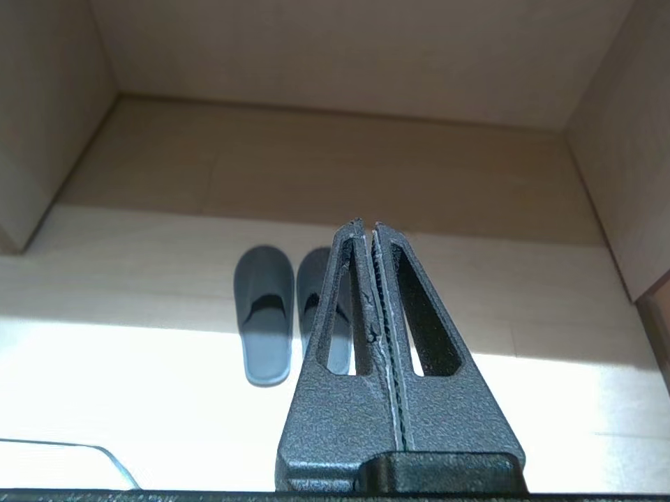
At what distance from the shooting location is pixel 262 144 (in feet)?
3.505

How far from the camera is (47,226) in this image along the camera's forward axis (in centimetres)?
89.4

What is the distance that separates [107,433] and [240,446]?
0.202 meters

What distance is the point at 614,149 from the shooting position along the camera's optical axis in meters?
0.936

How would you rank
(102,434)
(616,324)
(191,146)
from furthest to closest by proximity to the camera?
(191,146), (616,324), (102,434)

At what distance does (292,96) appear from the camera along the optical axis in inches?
44.61

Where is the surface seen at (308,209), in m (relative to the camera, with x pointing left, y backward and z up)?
(0.056, -0.956, 0.088)

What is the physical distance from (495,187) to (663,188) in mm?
321

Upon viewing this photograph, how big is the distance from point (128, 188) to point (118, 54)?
36.5 centimetres

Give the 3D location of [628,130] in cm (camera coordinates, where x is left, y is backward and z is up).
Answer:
(-58.9, -89.5, 24.2)

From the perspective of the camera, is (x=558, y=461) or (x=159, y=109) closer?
(x=558, y=461)

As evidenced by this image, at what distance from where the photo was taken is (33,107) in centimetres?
83.6

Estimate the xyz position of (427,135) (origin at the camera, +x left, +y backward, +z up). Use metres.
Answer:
(-0.230, -1.121, 0.288)

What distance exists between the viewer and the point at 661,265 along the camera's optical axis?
77.9cm

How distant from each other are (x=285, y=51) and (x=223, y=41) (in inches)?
5.61

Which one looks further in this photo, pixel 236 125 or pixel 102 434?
pixel 236 125

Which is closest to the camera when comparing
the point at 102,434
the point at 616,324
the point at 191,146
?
the point at 102,434

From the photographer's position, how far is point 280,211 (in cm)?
94.9

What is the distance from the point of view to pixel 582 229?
960 millimetres

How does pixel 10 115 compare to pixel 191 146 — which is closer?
pixel 10 115

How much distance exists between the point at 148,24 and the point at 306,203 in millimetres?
554

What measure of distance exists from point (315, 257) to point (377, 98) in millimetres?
496

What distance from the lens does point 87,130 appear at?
1.024 m
